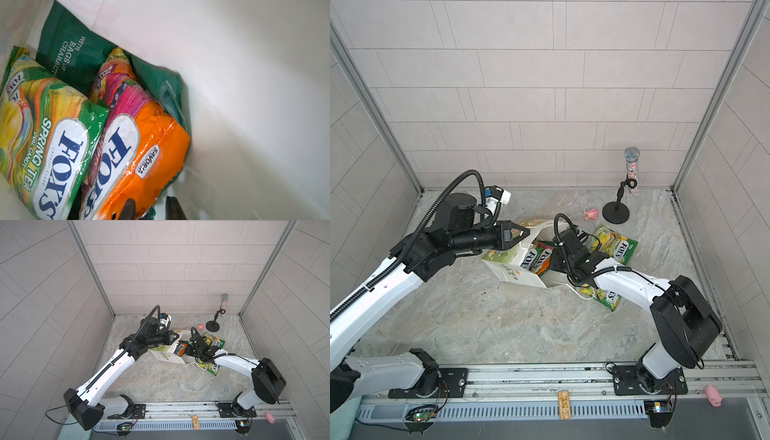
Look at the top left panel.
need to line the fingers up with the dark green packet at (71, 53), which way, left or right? To bring the tool in line with the dark green packet at (71, 53), nudge it left.
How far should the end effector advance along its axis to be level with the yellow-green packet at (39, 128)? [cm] The remaining forward travel before the fingers are even with the yellow-green packet at (39, 128) is 7.6 cm.
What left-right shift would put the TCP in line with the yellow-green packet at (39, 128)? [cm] The side offset from the fingertips to the yellow-green packet at (39, 128) works out to 10.1 cm left.
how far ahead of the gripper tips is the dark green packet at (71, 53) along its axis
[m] The gripper's remaining advance to be level with the dark green packet at (71, 53) is 0.141 m.
